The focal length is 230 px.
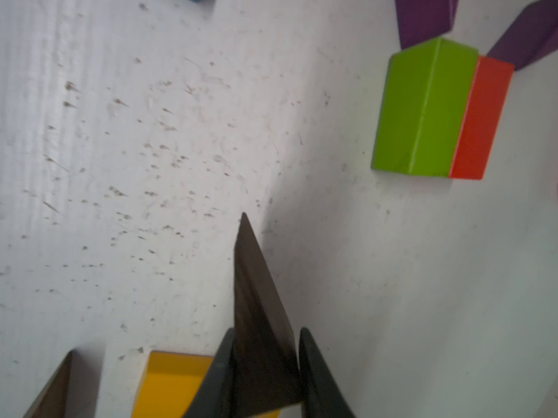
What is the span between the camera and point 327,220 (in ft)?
0.493

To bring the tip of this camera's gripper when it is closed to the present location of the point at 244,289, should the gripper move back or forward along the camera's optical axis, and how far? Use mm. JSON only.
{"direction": "back", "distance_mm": 23}

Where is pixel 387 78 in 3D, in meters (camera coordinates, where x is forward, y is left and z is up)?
(0.137, -0.062, 0.070)

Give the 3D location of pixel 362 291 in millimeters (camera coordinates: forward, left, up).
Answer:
(177, -61, -57)

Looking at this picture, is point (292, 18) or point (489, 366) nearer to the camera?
point (292, 18)

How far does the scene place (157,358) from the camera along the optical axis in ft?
0.420

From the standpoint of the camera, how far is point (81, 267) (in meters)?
0.108

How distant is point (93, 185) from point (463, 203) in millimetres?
246

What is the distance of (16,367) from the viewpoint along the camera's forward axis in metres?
0.108

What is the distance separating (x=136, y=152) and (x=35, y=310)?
8.5 centimetres

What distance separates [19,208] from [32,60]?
0.056 meters

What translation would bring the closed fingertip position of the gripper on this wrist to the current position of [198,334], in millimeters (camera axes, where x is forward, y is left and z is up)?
(43, 44, -21)

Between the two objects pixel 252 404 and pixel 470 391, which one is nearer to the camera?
pixel 252 404

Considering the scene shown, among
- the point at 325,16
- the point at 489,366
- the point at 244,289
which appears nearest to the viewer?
the point at 244,289

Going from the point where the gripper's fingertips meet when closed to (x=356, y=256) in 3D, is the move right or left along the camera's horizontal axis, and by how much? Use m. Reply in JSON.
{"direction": "right", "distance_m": 0.057}

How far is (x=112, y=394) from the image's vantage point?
0.129m

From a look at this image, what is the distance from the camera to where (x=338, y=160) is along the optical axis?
0.142 m

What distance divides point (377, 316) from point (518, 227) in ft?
0.525

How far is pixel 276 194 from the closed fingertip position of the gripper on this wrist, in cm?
6.9

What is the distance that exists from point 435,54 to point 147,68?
5.17 inches

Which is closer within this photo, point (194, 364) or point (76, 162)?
point (76, 162)

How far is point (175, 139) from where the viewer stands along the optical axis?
10.9 cm

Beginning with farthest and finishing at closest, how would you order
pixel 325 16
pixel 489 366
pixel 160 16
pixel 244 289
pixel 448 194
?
pixel 489 366 > pixel 448 194 > pixel 325 16 > pixel 160 16 > pixel 244 289

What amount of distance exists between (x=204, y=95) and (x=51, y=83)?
0.059 m

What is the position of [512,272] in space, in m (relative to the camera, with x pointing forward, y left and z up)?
(0.243, -0.229, -0.058)

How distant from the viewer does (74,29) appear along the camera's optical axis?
8.7cm

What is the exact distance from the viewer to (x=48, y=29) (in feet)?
0.276
